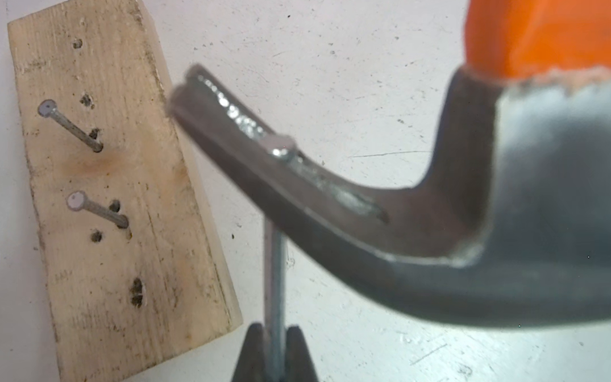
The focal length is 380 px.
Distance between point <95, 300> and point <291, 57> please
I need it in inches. I get 6.8 inches.
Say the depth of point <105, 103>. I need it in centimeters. It's 19.7 centimeters away.
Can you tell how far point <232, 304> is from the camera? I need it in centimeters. Around 19.1 centimeters.
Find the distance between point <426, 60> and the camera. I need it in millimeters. 251 millimeters or so.
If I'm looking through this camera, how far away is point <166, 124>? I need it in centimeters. It's about 19.6 centimeters away.
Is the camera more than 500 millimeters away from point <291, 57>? Nope.
